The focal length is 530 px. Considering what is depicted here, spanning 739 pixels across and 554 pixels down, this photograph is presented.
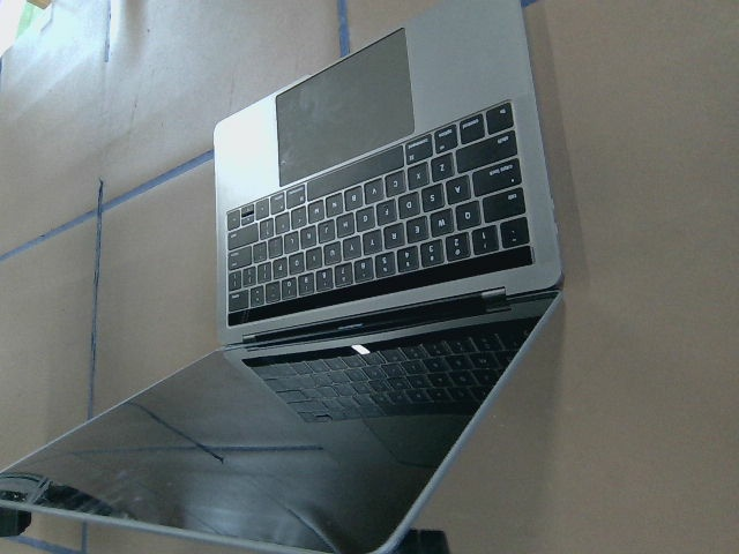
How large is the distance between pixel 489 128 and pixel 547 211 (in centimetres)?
6.9

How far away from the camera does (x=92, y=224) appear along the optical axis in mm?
663

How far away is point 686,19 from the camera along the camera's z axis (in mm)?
283

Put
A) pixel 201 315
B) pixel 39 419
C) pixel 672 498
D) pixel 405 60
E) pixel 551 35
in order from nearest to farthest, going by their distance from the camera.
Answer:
pixel 672 498 < pixel 551 35 < pixel 405 60 < pixel 201 315 < pixel 39 419

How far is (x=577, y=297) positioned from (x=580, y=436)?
7.6 centimetres

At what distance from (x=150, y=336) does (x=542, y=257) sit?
41.4 cm

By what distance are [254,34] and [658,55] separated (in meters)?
0.367

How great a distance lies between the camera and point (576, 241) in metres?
0.302

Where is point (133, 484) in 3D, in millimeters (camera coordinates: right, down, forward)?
(-100, 88, 225)

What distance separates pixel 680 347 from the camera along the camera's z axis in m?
0.264

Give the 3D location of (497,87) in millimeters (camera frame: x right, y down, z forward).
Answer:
(80, -119, 337)

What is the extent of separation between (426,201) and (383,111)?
8.3 cm

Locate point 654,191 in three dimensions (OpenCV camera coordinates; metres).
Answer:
(0.149, -0.044, 0.281)

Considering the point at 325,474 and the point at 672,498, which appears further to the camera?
the point at 672,498

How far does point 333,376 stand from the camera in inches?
11.44

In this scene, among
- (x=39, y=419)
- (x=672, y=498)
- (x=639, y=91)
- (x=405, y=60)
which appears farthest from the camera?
(x=39, y=419)

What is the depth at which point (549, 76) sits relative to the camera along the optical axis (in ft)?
1.065

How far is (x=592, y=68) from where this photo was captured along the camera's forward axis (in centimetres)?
30.9

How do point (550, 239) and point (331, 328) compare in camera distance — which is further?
point (331, 328)

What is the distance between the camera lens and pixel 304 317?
0.411 metres

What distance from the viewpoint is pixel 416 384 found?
24.2 centimetres

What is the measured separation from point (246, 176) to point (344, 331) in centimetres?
18.5

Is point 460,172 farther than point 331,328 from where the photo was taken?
No
